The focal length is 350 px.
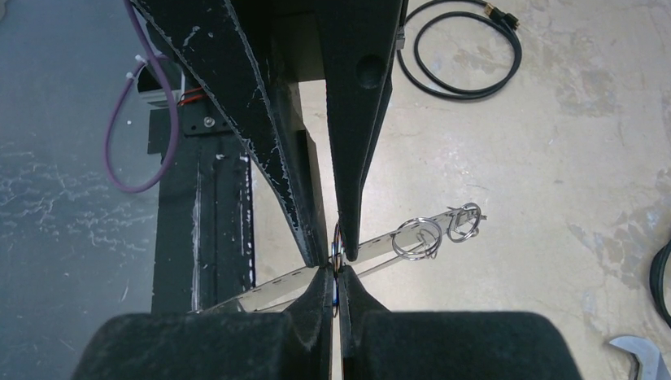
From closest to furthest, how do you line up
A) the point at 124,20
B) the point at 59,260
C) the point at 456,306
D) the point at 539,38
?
the point at 456,306
the point at 59,260
the point at 539,38
the point at 124,20

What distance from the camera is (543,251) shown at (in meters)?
0.392

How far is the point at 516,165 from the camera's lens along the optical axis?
0.429 meters

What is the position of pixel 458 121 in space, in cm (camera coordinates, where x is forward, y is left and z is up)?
(45.3, -15.9, 8.8)

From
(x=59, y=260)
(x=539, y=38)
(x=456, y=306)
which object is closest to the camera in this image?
(x=456, y=306)

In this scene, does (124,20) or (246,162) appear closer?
(246,162)

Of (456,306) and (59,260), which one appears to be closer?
(456,306)

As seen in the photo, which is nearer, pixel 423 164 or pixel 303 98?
pixel 423 164

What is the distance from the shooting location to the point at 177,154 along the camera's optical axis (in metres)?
0.449

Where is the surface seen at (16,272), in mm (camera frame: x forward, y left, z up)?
(406, 365, -95)

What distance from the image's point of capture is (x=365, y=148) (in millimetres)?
110

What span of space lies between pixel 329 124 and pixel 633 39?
0.601 m

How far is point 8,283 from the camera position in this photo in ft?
1.320

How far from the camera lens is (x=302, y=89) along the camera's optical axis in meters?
0.482

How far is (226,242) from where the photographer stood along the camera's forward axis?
1.346ft

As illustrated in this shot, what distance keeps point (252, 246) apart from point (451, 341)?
1.299ft

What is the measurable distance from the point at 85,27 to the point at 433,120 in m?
0.528

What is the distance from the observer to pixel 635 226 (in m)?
0.396

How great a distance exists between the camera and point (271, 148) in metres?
0.109

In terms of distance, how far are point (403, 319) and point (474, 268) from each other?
391mm

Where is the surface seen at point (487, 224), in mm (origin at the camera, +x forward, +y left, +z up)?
(405, -176, -41)

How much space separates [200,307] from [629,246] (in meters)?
0.484

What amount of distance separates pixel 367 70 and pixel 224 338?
0.078m
